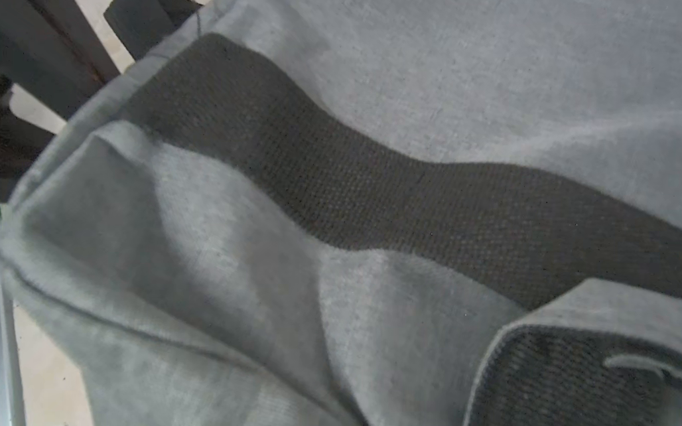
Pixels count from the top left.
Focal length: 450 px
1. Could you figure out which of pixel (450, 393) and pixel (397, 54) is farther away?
Of pixel (450, 393) and pixel (397, 54), the more remote from the camera is pixel (397, 54).
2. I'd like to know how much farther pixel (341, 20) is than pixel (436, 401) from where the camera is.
The offset in depth of pixel (341, 20) relative to pixel (436, 401) is 67 mm.
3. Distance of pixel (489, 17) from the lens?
The range from the camera to pixel (489, 17) is 152 mm.
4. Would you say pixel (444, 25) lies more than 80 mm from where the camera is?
yes
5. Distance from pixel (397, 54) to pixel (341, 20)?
Taking depth into account, pixel (341, 20) and pixel (397, 54) are 25 mm apart.
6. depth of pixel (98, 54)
The distance from the camera to pixel (98, 54) is 130 mm.
